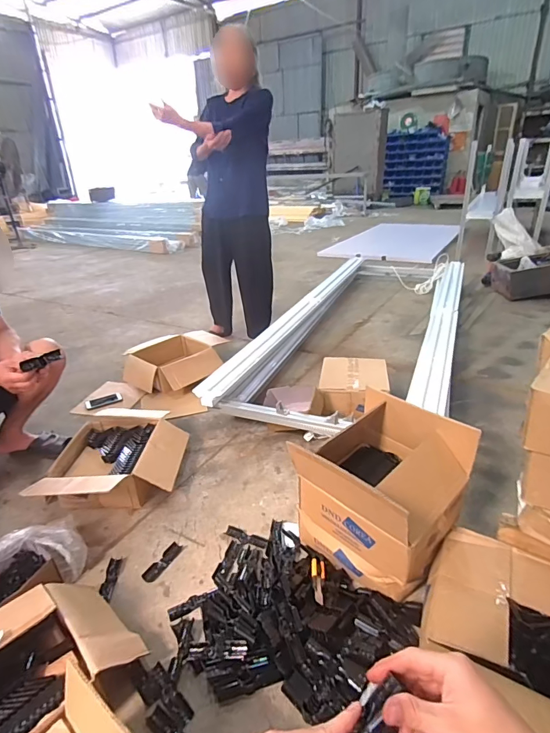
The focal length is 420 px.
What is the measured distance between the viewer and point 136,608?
3.212 ft

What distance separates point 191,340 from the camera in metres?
2.181

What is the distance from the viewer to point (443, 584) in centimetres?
88.1

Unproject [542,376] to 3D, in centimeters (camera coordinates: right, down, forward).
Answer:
(54.4, 2.1, 85.3)

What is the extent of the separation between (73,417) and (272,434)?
0.880m

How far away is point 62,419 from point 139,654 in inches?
46.87

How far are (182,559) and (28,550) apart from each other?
39.2 cm

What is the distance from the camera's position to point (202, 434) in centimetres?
163.2

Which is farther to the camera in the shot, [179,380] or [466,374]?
[466,374]

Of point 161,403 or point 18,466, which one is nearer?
point 18,466

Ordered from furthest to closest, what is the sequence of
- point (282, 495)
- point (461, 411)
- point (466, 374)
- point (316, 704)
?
point (466, 374)
point (461, 411)
point (282, 495)
point (316, 704)

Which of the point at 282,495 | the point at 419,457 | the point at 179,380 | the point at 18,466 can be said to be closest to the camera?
the point at 419,457

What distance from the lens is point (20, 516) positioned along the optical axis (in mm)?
1278

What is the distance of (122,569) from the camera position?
1088mm

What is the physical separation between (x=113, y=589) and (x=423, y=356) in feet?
4.549

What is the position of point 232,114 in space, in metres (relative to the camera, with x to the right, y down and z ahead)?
(-0.195, -1.156, 1.930)

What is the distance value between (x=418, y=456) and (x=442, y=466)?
0.196ft

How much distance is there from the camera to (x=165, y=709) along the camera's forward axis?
78.9 centimetres

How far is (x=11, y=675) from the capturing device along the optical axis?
830mm

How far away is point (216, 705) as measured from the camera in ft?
2.605

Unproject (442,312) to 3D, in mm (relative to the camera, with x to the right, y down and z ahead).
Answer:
(900, -290, 2249)

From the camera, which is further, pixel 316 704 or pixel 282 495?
pixel 282 495

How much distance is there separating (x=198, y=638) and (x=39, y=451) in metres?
1.026
